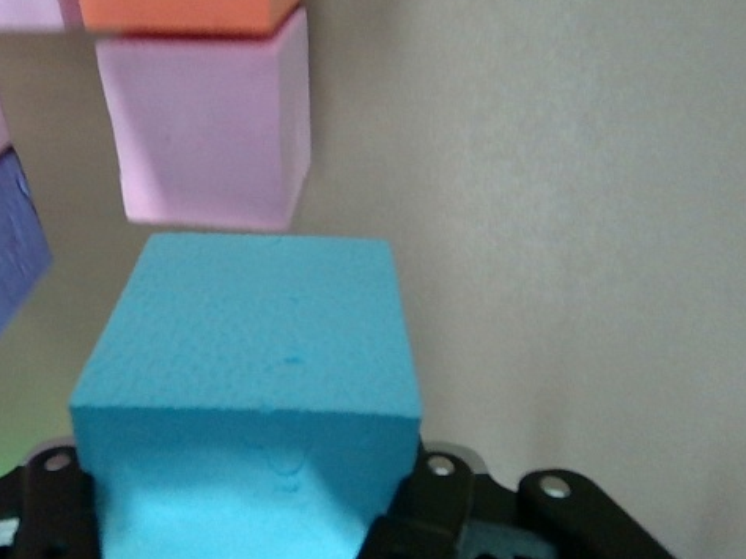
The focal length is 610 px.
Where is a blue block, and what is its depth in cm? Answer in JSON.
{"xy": [247, 410], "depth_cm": 10.0}
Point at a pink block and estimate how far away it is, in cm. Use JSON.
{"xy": [210, 115], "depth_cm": 19.6}
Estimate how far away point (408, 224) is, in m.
0.268
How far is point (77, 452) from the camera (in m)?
0.108
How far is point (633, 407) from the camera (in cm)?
29.5
